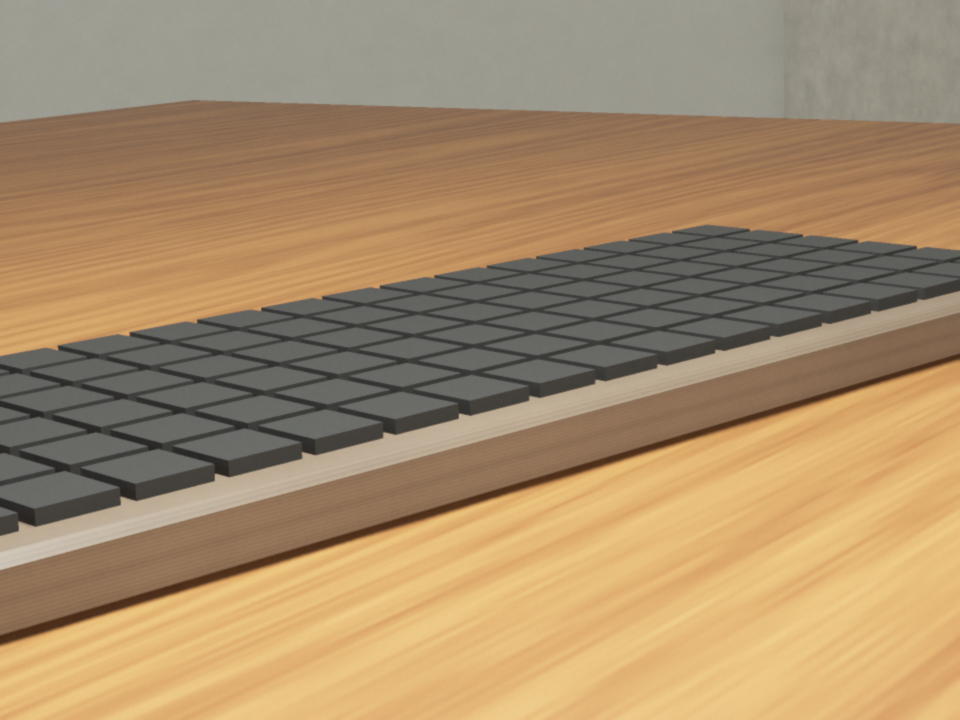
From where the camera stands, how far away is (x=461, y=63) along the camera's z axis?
4.21 m

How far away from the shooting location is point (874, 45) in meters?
4.21

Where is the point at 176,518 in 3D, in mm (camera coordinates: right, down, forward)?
(-49, 25, 324)

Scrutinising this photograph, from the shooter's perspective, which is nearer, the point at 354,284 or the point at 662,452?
the point at 662,452

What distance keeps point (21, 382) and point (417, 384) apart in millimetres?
81

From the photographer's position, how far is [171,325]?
1.524 ft

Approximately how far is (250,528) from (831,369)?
162mm

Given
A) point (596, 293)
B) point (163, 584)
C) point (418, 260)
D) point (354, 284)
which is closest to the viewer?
point (163, 584)

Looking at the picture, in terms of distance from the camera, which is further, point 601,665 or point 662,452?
point 662,452

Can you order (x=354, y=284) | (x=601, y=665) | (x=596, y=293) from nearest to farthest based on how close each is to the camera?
(x=601, y=665) → (x=596, y=293) → (x=354, y=284)

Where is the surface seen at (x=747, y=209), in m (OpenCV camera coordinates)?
(0.100, -0.056, 0.753)

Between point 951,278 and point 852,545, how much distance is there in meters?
0.17

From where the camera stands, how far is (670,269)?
521 mm

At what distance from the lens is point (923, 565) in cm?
32.9

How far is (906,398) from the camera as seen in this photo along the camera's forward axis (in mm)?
445

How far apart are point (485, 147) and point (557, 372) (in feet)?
2.00

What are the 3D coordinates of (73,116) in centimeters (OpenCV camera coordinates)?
(-25.4, -15.2, 126.2)

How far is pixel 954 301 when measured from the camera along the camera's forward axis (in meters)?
0.48

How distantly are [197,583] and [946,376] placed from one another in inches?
8.18

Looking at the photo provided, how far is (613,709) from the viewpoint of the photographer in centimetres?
27.2

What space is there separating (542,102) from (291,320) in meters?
3.87

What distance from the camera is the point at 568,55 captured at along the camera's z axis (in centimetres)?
430.4
